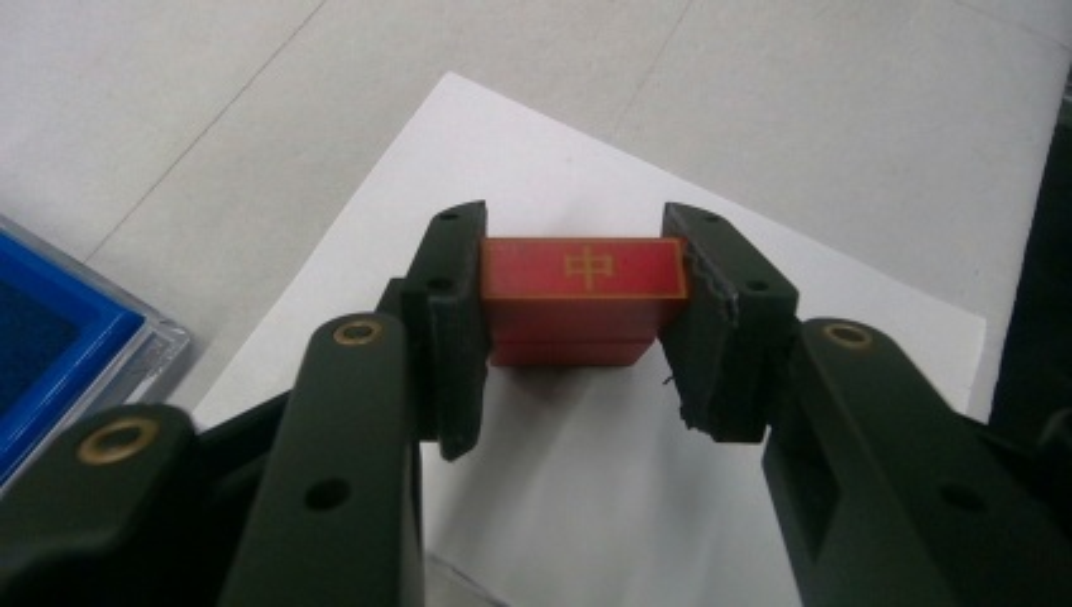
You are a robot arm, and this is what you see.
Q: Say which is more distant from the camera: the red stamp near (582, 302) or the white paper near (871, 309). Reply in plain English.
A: Of the red stamp near (582, 302) and the white paper near (871, 309), the camera is farther from the white paper.
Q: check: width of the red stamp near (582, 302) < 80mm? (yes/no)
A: yes
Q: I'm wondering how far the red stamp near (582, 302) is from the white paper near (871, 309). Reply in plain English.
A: Between the white paper near (871, 309) and the red stamp near (582, 302), the distance is 8cm.
